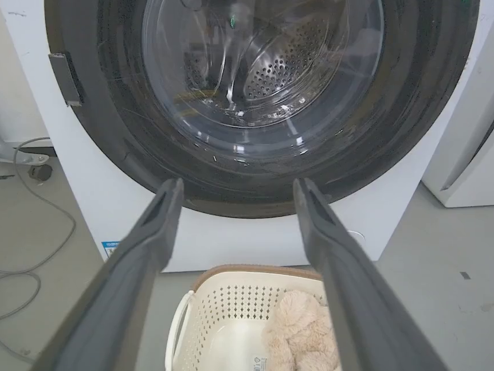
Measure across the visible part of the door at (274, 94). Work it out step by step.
True span ≈ 47.9 cm
Edges: (63, 94), (450, 94)
Span in the image = 450 - 63 = 387 px
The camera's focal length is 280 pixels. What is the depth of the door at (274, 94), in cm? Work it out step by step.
Distance = focal length * true span / span in the image = 280 * 47.9 / 387 = 34.7 cm
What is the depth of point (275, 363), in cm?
41.4
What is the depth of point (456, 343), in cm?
52.6
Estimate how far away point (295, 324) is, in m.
0.433
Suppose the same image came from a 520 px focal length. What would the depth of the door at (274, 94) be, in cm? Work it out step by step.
Distance = focal length * true span / span in the image = 520 * 47.9 / 387 = 64.4 cm
